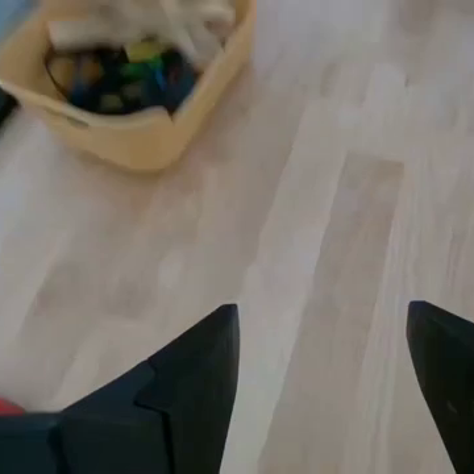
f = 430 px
Wrist camera up/down from the gripper axis toward the bin at (138, 140) = up
left or right from the fingertips to the bin at (138, 140) = left
TCP advance needed to reach the bin at (138, 140) = 20.4 centimeters
